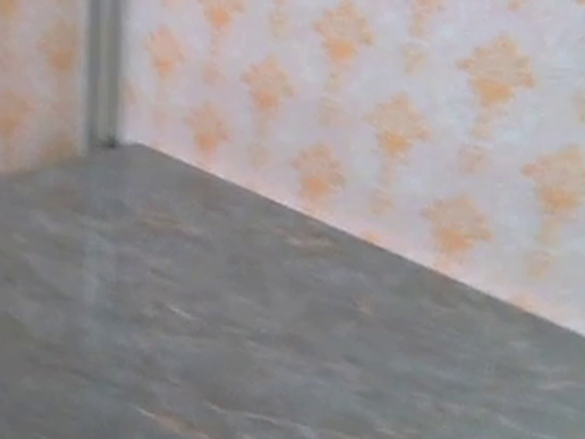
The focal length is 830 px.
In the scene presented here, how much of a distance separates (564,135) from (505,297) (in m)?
0.134

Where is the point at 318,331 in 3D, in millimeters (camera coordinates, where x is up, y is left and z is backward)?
(-80, -17, -594)

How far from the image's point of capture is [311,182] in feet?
2.595

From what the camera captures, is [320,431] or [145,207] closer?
[320,431]

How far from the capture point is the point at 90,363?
20.45 inches

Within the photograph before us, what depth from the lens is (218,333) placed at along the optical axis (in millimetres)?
572

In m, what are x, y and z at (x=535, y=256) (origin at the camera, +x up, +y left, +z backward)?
(-0.030, -0.182, -0.670)

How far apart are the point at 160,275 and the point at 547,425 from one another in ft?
0.963

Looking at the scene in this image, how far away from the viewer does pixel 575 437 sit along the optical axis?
522 millimetres

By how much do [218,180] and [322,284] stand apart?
8.72 inches

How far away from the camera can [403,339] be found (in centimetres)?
60.2

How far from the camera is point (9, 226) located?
681 mm

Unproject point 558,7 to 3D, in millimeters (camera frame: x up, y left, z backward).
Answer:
(144, -180, -625)

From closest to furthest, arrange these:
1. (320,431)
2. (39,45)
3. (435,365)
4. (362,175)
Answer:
(320,431) → (435,365) → (362,175) → (39,45)

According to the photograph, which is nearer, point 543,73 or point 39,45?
point 543,73

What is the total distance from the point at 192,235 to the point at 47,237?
0.123 m

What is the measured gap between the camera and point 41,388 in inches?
19.11

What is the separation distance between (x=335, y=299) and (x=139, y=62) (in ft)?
1.319

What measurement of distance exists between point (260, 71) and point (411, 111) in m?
0.165

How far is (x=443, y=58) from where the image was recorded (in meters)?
0.685

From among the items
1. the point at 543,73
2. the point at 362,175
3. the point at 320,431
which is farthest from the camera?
the point at 362,175

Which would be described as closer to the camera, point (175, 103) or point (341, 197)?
point (341, 197)

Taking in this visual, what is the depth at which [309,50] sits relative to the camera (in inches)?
30.06
